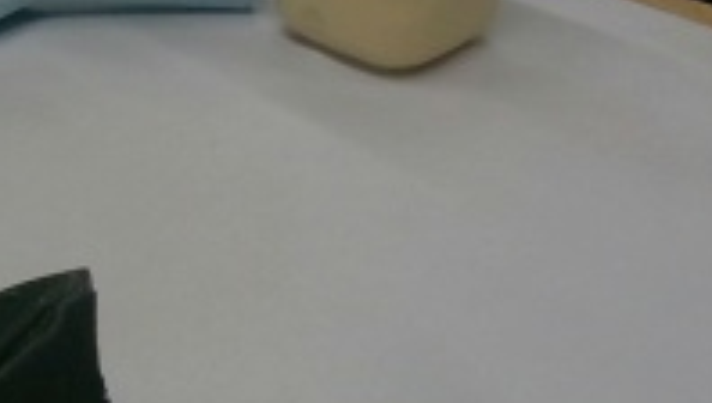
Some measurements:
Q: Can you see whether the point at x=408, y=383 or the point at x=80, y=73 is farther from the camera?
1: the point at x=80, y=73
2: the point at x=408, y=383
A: 1
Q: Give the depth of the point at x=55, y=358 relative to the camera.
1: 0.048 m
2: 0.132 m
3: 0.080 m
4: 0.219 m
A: 3
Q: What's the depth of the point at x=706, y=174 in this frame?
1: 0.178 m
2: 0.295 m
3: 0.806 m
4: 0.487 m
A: 2
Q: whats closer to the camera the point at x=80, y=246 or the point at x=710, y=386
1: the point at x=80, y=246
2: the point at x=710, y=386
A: 2
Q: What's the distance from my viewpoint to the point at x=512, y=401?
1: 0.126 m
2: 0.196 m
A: 2
